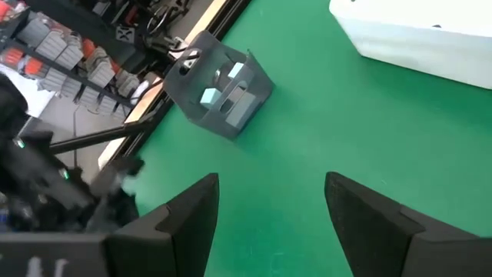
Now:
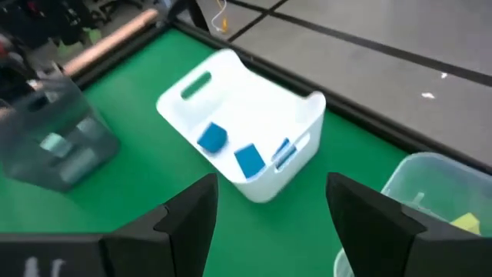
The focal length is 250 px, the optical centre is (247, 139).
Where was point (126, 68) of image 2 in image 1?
[246, 17]
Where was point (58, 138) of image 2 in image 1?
[214, 91]
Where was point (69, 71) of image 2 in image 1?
[192, 39]
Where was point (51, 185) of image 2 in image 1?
[224, 130]
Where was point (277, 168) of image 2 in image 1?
out of view
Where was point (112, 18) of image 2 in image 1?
[189, 8]
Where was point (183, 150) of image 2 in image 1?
[353, 66]
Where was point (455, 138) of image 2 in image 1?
out of view
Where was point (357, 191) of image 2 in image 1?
on the gripper
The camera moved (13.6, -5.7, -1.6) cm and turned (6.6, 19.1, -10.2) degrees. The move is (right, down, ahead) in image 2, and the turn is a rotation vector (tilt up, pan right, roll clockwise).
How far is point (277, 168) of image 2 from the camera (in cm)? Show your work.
Same point in image 1: out of view, so can't triangulate
Depth ≈ 26.3 cm
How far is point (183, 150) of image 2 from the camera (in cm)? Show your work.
Same point in image 1: (353, 66)
Lens distortion: small
Without the rotation = (353, 66) rotated by (-6.6, -19.1, 10.2) degrees = (270, 112)
Parallax in x = 270 - 183 = 87 px
Pixels from centre = 270 - 247 = 23 px
Depth = (focal length · move right - pixels from centre · move ahead) / parallax = (250 · 13.6 - 23 · (-1.6)) / 87 = (3400 - (-36.8)) / 87 = 3436.8 / 87 = 39.5 cm
